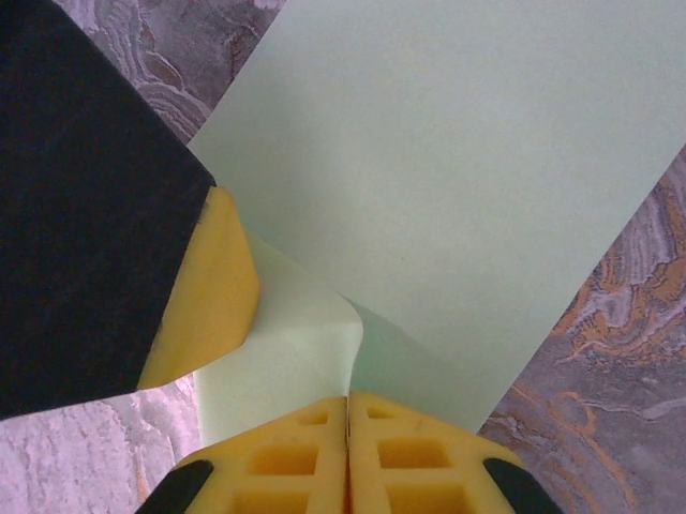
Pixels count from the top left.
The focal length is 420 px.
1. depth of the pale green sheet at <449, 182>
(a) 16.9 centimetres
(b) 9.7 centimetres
(b)
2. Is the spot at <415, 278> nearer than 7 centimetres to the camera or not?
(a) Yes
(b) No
(b)
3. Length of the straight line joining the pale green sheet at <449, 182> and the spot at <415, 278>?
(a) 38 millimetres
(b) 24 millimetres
(b)
